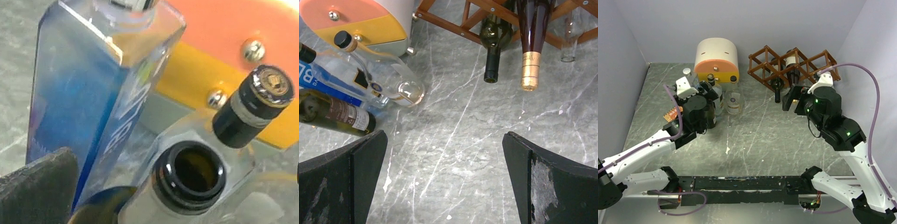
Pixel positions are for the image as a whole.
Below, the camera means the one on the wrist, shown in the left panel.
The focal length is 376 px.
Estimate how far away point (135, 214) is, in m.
0.17
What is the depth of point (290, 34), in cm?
32.5
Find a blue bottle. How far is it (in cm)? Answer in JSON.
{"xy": [96, 77], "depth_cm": 19.9}
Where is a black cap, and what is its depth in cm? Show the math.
Pixel: (255, 103)
Opposite edges: (248, 110), (284, 73)
Size in pixels = sqrt((284 - 248)**2 + (110 - 73)**2) = 52 px
Physical size ~ 3.0 cm
Distance = focal length * physical size / size in pixels = 376 * 3.0 / 52 = 21.7 cm
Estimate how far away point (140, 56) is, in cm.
19.1
